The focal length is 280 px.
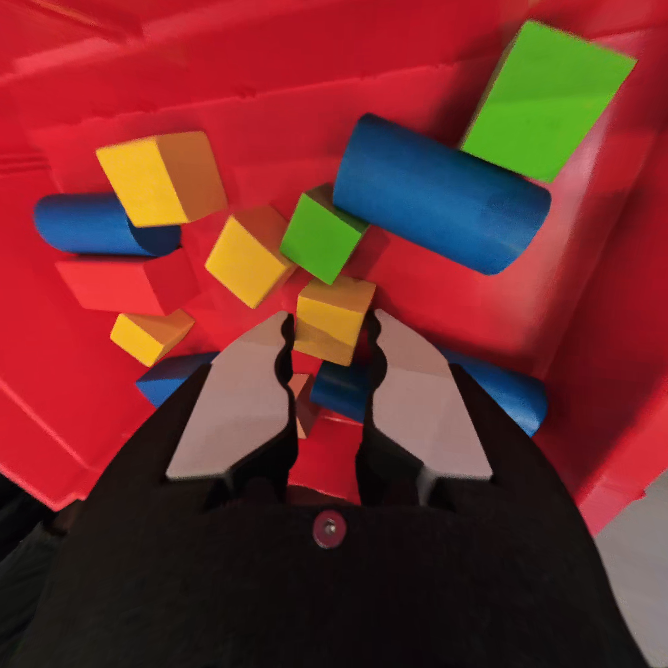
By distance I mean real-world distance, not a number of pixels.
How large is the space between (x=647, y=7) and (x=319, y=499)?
0.702 feet

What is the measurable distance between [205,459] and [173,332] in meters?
0.134

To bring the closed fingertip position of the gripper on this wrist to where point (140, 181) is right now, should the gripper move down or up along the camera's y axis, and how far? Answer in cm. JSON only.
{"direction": "up", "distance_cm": 4.9}

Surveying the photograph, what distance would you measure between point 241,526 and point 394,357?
0.064 m

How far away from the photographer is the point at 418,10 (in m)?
0.060

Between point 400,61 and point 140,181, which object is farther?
point 140,181

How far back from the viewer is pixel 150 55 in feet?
0.239

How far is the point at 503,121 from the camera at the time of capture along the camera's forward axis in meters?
0.071

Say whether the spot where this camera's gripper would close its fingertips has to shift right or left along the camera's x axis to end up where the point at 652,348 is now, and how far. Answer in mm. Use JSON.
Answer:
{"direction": "right", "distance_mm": 91}

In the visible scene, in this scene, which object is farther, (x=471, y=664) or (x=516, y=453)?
(x=516, y=453)

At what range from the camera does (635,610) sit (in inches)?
9.06

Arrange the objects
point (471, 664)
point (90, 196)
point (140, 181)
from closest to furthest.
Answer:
point (471, 664) → point (140, 181) → point (90, 196)

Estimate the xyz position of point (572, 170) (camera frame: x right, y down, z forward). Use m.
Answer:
(0.078, -0.053, 0.092)

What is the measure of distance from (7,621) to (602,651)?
1.063m

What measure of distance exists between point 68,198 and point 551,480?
8.30 inches

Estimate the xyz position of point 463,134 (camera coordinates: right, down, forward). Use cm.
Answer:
(4.4, -6.7, 9.5)

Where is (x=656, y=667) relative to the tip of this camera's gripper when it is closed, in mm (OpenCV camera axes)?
(312, 331, 127)

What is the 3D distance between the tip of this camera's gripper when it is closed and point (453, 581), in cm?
11.3

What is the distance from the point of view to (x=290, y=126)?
0.109 m

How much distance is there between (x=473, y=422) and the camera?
73 millimetres

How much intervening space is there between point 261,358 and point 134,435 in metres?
0.039

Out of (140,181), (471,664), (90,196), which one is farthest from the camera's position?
(90,196)

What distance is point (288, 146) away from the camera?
113 mm

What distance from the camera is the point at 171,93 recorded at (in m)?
0.102

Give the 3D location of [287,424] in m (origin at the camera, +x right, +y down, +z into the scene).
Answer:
(-0.012, 0.023, 0.072)

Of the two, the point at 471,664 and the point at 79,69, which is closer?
the point at 471,664

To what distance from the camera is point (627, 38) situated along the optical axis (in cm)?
7.3
